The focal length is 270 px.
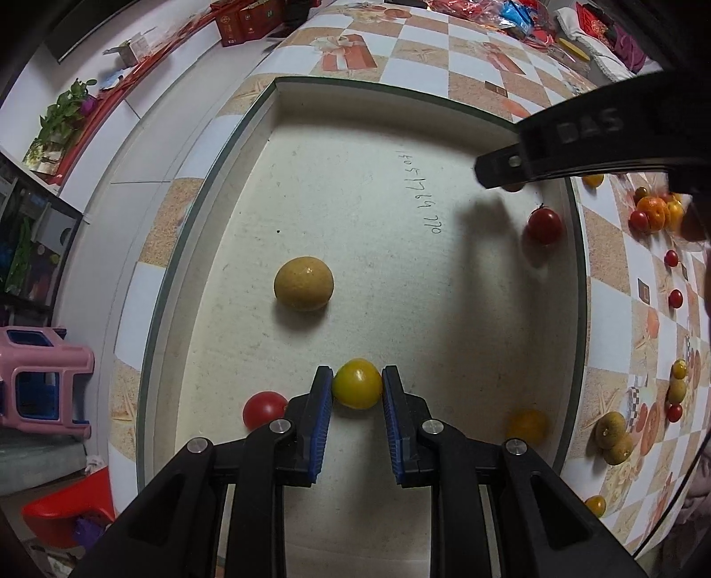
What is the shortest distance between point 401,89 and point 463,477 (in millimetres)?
195

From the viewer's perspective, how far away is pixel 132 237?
2.463ft

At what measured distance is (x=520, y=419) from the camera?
0.384 feet

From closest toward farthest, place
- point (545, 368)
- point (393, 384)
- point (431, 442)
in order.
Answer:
point (431, 442) < point (393, 384) < point (545, 368)

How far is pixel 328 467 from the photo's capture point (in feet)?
0.394

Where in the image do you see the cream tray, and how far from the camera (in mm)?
[378,213], 147 mm

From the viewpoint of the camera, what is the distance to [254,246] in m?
0.142

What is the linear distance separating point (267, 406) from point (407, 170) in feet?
0.500

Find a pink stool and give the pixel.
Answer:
(35, 378)

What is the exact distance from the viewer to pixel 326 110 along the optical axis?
15.9cm

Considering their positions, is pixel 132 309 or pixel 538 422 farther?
pixel 132 309

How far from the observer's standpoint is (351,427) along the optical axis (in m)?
0.124

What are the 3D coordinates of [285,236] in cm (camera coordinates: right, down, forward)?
(-3.9, -3.6, 14.3)

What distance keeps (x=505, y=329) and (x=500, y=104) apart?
21.4 centimetres

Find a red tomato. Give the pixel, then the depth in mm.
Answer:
(264,408), 110 mm

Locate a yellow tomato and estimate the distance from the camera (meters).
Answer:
(356, 384), 0.108 meters

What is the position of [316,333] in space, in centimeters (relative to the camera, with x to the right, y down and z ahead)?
(-2.0, 1.5, 13.3)

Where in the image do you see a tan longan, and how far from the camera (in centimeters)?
(303,283), 11.5 centimeters

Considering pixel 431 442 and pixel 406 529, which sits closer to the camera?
pixel 431 442

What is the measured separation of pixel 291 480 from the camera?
0.060 m

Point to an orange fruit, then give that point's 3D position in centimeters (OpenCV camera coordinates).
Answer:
(527, 425), at (8.8, 6.4, 11.3)

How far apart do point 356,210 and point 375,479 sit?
0.145 m

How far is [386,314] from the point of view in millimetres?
136
